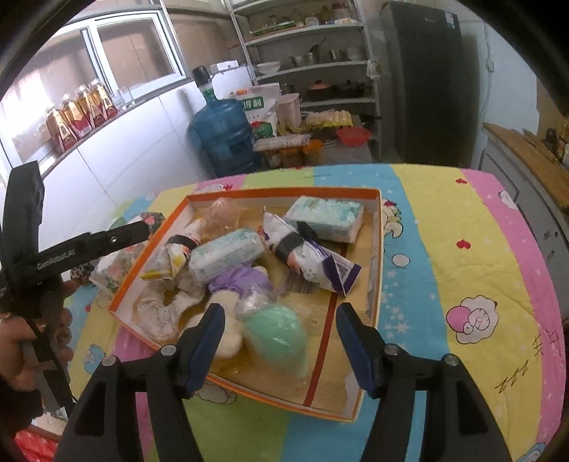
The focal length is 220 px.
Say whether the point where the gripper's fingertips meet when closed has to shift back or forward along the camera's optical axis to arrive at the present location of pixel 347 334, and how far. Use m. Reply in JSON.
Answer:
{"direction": "back", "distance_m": 0.035}

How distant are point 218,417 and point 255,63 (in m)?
2.15

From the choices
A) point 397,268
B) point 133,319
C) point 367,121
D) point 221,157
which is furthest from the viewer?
point 367,121

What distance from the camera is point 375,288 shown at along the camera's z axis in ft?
0.55

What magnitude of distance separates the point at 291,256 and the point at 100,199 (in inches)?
26.86

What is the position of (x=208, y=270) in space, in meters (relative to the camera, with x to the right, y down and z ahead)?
(-0.069, 0.021, 0.198)

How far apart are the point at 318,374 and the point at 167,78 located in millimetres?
1316

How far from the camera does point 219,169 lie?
41.48 inches

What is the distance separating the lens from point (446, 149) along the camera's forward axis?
1318 millimetres

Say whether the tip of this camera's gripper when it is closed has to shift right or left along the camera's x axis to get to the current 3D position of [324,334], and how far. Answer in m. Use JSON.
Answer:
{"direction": "right", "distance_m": 0.034}

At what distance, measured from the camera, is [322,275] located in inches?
6.57

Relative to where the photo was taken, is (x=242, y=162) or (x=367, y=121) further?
(x=367, y=121)

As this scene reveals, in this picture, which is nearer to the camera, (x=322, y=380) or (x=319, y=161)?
(x=322, y=380)

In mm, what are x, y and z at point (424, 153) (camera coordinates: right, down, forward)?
(1198, -802, 1425)

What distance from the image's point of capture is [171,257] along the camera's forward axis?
214 mm

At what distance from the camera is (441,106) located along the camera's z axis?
3.493 ft

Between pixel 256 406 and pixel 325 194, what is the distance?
9.32 inches

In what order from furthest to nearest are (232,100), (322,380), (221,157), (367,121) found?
(367,121), (221,157), (232,100), (322,380)

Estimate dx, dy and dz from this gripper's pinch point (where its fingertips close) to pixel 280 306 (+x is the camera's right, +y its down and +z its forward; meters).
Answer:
(-0.002, 0.005, 0.024)

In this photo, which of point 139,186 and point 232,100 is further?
point 232,100

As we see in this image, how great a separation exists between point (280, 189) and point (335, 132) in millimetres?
1076

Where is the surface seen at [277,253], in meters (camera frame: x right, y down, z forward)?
(-0.004, 0.004, 0.207)

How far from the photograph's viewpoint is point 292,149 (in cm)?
89.7

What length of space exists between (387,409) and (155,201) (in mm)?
559

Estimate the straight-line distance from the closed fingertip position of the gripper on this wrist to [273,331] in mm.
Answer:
24

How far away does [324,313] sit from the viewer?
0.585ft

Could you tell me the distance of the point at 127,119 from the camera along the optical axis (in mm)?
544
